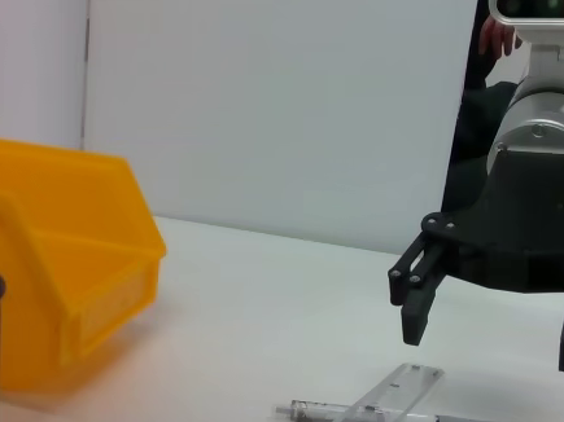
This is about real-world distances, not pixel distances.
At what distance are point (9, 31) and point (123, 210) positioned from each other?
0.271 m

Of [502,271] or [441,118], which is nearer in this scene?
[502,271]

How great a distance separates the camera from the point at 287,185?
0.851m

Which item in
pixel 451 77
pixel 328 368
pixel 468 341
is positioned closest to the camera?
pixel 328 368

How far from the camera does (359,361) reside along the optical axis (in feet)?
1.806

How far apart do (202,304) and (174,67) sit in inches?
12.56

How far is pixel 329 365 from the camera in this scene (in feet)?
1.773

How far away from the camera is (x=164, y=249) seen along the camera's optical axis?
1.798ft

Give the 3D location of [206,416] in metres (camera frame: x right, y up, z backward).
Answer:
(-0.043, -0.118, -0.453)

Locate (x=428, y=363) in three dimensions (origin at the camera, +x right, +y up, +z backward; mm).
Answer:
(105, -109, -563)

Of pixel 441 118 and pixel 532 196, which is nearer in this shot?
pixel 532 196

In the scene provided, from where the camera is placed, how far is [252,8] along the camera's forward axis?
81.8 cm

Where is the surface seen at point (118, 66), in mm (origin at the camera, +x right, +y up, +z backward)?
(-175, 155, -855)

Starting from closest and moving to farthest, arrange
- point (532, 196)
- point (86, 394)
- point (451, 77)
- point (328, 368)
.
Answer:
1. point (532, 196)
2. point (86, 394)
3. point (328, 368)
4. point (451, 77)

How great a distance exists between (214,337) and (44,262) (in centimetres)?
17.9

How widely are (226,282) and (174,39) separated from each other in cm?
29.5

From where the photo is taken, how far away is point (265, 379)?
0.507 metres

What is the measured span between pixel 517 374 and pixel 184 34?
49.0cm

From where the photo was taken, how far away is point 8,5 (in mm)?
708

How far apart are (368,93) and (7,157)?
39.2cm

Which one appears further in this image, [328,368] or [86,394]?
[328,368]

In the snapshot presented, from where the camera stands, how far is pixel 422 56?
2.619ft

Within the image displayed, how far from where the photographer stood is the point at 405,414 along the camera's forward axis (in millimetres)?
457
